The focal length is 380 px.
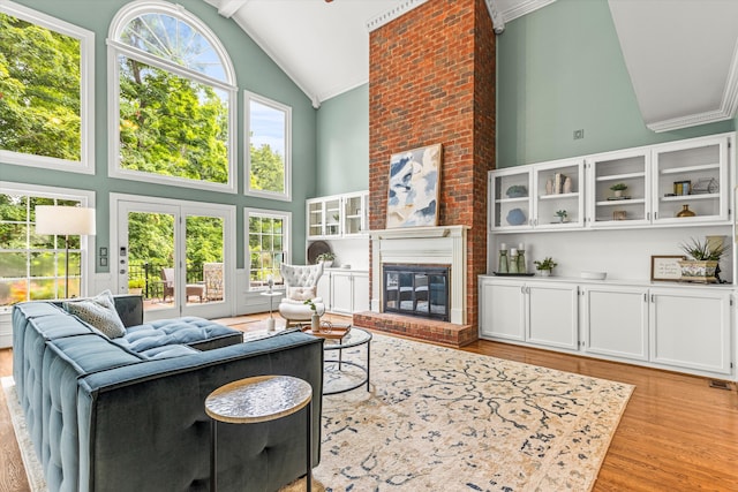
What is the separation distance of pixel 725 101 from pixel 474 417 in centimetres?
359

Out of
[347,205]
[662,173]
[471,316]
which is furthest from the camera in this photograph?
[347,205]

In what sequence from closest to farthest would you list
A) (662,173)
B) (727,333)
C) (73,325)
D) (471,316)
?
(73,325) < (727,333) < (662,173) < (471,316)

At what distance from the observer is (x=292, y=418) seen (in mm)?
1740

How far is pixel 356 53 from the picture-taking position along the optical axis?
6.47 m

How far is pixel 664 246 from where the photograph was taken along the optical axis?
404 cm

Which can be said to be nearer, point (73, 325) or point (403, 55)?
point (73, 325)

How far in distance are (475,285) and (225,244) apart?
164 inches

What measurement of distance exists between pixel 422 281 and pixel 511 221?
1420 millimetres

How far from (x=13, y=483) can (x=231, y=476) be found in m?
1.30

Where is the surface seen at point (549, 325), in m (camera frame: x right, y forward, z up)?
(2.07, 4.31, -0.91)

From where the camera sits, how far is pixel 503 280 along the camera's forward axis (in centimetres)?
468

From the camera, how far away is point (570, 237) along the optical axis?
4.64 meters

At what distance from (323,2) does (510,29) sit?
2831 millimetres

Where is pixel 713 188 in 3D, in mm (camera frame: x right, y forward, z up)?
(3444, 3756, 577)

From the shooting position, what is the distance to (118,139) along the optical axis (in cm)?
519

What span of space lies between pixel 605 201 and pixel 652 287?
1082 millimetres

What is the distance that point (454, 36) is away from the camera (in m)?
4.94

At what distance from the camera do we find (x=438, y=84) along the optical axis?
201 inches

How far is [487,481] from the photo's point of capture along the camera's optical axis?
188cm

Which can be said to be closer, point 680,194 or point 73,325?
point 73,325

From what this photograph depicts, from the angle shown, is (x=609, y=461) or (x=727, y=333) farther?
(x=727, y=333)

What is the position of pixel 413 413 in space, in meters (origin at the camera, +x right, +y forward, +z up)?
(0.31, 2.65, -1.18)
